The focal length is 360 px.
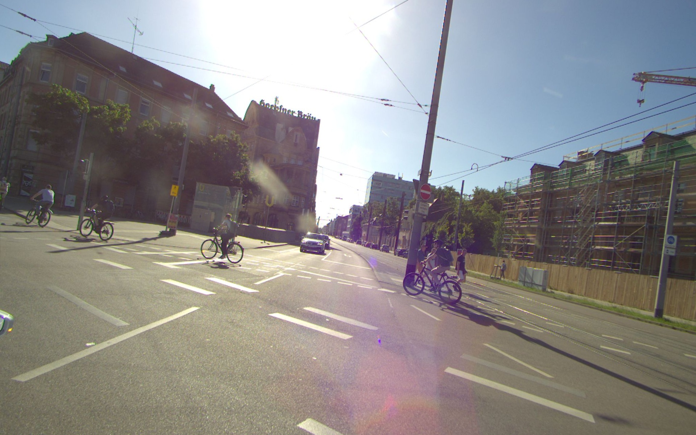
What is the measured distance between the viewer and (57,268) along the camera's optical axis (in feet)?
24.9

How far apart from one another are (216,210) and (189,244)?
13.3 m

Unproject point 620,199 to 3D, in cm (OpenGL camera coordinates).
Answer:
(2214, 221, -2926)

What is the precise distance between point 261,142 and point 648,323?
7044 centimetres

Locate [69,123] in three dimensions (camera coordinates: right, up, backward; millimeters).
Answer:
(-24276, 8702, -31026)

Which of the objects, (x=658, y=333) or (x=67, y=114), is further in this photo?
(x=67, y=114)

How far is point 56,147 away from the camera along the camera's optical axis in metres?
33.1

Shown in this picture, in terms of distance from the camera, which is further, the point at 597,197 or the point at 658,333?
the point at 597,197

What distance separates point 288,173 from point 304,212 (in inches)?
697

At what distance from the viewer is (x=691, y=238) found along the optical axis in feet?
83.6

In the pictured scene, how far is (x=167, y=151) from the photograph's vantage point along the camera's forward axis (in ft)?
154

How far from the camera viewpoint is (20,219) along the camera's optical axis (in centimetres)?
1881

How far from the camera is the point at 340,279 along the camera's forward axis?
12845mm

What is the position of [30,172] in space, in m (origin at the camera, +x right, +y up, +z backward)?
(-33.16, 5.44, -37.18)

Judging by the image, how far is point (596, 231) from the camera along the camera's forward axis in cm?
3417

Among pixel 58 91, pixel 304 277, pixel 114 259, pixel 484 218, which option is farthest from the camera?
pixel 484 218

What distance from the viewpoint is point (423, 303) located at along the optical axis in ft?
33.2

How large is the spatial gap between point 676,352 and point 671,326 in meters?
8.70

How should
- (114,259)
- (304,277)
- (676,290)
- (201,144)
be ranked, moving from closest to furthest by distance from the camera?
1. (114,259)
2. (304,277)
3. (676,290)
4. (201,144)

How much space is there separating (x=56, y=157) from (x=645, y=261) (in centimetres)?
5668

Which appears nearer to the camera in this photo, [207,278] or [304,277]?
[207,278]

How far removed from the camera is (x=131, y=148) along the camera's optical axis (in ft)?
120

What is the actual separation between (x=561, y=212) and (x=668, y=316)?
21560 millimetres
